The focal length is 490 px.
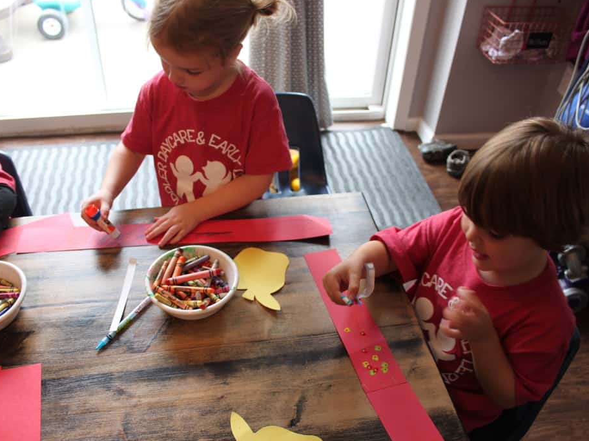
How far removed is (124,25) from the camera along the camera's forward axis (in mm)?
2698

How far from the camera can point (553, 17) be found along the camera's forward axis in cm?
223

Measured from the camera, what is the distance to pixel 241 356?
771 millimetres

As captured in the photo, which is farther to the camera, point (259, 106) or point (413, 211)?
point (413, 211)

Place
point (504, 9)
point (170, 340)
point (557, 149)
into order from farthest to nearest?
point (504, 9), point (170, 340), point (557, 149)

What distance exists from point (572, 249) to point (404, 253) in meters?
1.22

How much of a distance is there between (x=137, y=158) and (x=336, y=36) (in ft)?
6.83

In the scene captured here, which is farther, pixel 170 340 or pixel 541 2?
pixel 541 2

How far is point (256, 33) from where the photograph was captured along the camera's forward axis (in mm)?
2402

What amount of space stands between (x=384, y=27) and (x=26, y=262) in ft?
7.69

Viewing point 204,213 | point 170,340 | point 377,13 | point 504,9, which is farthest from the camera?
point 377,13

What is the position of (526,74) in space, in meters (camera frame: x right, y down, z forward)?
(1.15, -0.73, 2.46)

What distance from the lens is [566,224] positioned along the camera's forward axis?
0.70 meters

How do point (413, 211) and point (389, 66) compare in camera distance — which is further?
point (389, 66)

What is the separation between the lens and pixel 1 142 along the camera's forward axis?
2.67 meters

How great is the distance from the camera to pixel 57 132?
276 cm

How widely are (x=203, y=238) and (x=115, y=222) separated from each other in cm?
20

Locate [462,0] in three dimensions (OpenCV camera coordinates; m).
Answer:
(0.76, -1.00, 2.24)

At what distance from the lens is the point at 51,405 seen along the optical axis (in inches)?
27.7

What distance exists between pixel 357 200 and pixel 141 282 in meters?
0.49

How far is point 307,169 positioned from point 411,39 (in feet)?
4.33

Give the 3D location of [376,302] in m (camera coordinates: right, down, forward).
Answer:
(0.15, 0.14, 0.88)

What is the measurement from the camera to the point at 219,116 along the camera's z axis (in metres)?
1.12
